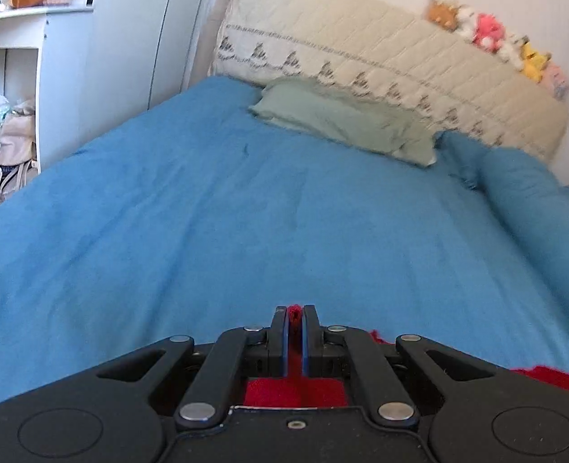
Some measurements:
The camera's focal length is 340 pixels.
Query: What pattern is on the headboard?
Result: quilted diamonds with dark motifs
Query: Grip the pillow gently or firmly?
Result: gently
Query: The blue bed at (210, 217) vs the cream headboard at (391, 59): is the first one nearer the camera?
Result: yes
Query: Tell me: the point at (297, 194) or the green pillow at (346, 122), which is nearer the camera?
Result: the point at (297, 194)
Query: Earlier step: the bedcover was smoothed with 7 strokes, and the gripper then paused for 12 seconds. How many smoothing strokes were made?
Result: The bedcover was smoothed with 7 strokes.
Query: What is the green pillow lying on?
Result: the blue bed
